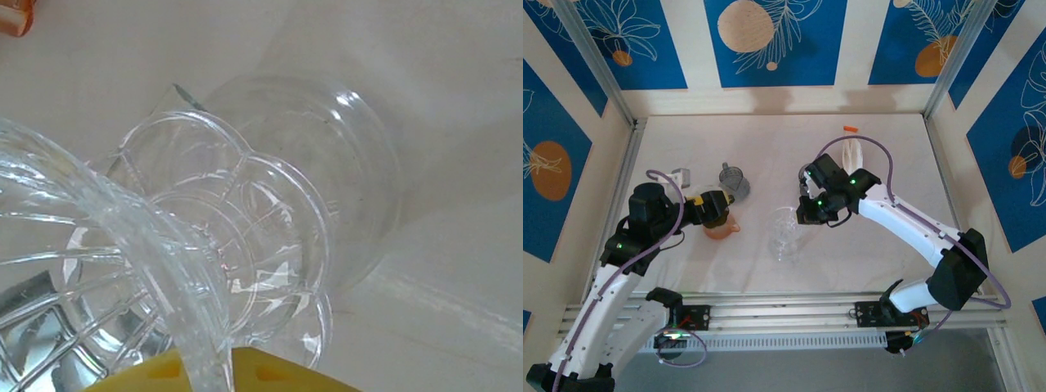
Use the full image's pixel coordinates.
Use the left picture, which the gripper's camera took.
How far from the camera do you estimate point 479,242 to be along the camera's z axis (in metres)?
0.223

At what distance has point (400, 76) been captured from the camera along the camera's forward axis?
0.219 meters

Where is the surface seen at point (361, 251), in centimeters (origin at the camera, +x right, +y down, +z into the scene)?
(4.7, 2.6, 24.4)

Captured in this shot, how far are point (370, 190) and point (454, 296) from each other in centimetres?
5.9

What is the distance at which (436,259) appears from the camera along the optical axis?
23.2 centimetres

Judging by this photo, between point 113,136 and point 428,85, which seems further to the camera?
point 113,136

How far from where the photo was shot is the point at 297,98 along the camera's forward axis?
0.238 m

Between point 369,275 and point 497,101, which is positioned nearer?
point 497,101

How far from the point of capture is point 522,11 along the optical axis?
19.7 centimetres

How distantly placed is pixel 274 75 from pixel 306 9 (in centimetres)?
3.2

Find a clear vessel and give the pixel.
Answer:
(355, 173)

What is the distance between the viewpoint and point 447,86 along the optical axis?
213 millimetres

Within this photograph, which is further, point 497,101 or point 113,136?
point 113,136

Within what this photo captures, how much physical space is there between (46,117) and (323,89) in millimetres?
175

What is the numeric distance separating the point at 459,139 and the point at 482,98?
0.060 ft

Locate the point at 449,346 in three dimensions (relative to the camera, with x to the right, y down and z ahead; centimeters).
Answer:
(8.5, 6.9, 23.9)

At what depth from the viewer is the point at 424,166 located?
8.83 inches

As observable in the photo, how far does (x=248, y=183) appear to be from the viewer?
0.590 ft
